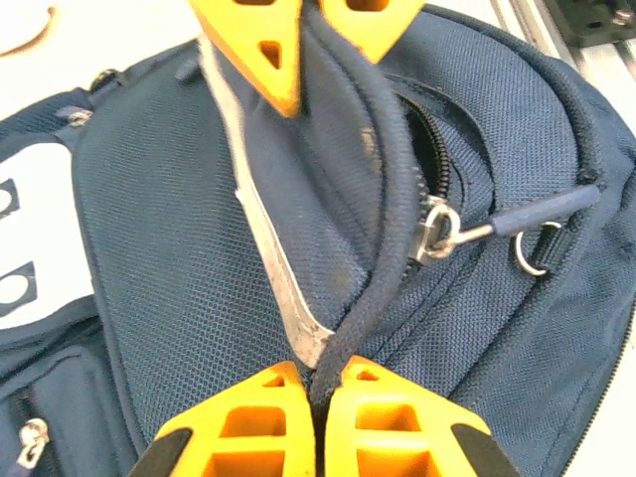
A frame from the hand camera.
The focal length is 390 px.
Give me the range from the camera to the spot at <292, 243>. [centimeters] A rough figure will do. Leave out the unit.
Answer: 9
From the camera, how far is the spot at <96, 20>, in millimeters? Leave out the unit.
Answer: 420
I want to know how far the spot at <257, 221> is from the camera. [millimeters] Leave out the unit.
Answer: 107
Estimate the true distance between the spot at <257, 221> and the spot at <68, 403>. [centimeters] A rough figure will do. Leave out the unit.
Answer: 12
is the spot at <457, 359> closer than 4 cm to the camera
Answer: nope
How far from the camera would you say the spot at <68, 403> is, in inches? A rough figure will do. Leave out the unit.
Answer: 6
